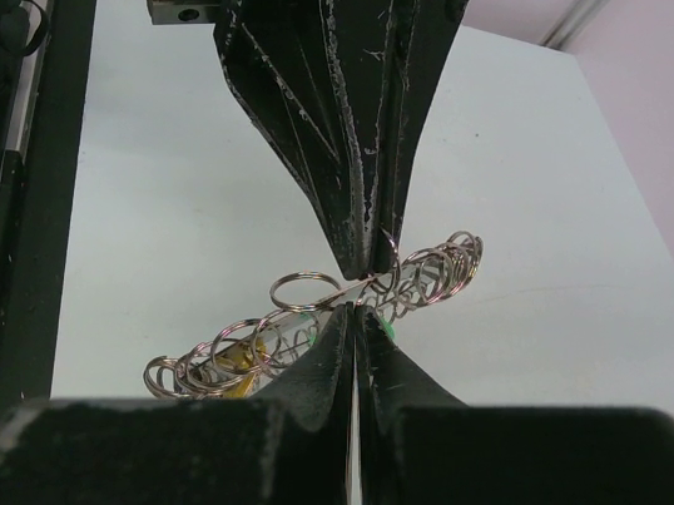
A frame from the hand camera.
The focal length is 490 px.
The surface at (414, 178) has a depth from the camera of 53 cm.
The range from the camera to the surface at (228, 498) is 3 cm.
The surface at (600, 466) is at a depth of 3 cm.
